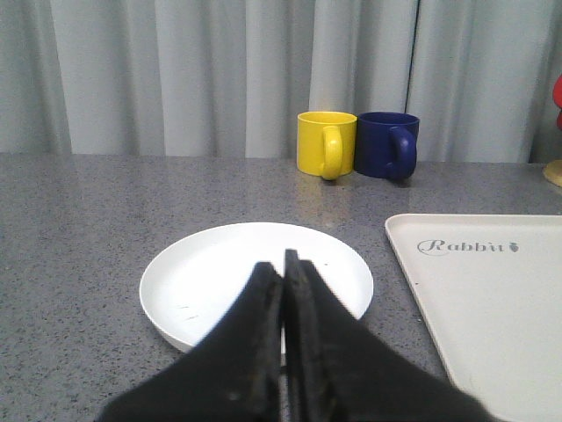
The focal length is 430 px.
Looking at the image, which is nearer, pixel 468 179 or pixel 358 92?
pixel 468 179

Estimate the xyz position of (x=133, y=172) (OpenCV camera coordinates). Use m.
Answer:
(-0.220, -0.028, 0.639)

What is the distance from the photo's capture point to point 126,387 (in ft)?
0.876

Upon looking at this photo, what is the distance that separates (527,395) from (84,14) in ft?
2.281

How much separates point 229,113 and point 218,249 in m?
0.340

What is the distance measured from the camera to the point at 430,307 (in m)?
0.336

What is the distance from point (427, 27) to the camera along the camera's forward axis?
0.621 metres

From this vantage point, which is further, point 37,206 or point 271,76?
point 271,76

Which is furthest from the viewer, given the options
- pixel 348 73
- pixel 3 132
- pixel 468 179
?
pixel 3 132

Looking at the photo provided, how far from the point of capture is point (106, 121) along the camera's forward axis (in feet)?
2.306

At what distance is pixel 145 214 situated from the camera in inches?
19.82

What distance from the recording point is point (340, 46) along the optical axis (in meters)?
0.638

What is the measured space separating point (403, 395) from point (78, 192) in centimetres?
58.0

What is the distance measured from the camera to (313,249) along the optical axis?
1.360 feet

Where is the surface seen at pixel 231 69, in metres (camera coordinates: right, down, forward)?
(-0.079, -0.191, 0.678)

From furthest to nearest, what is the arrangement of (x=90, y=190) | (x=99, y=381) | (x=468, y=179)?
(x=468, y=179), (x=90, y=190), (x=99, y=381)

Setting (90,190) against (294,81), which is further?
(294,81)

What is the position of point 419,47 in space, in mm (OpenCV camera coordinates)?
(201, -210, 634)

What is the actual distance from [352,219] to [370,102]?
25.5 centimetres

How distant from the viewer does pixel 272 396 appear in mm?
69

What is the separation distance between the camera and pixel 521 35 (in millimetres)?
620

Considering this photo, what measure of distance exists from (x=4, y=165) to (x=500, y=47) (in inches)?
30.02

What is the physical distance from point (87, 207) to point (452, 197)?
454mm
